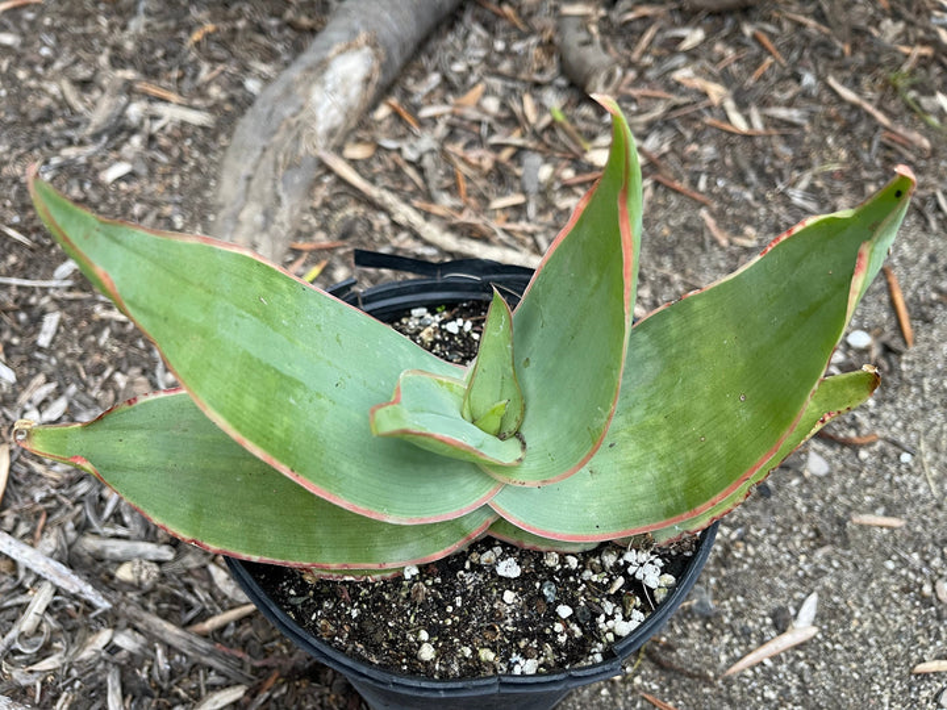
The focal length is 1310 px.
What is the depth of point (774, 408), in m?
0.38
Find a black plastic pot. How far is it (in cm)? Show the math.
Location: (472, 689)
Edges: (421, 263), (480, 709)
Apparent size = √((480 - 421)² + (709 - 263)²) = 450 px
Physical size ≈ 15.9 cm
Distance = focal length × physical size / apparent size = 1310 × 15.9 / 450 = 46.3 cm
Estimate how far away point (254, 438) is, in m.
0.38
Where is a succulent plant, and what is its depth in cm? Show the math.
Location: (488, 426)
Edges: (15, 433), (870, 374)
Apparent size = √((870 - 15)² + (433 - 374)²) = 857 px
Physical size ≈ 26.7 cm
Distance = focal length × physical size / apparent size = 1310 × 26.7 / 857 = 40.8 cm
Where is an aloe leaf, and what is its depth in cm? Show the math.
Location: (233, 493)
Edges: (20, 426), (438, 556)
Apparent size = √((438 - 20)² + (556 - 426)²) = 438 px
Physical size ≈ 14.4 cm
Distance = focal length × physical size / apparent size = 1310 × 14.4 / 438 = 43.1 cm
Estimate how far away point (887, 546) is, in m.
0.61
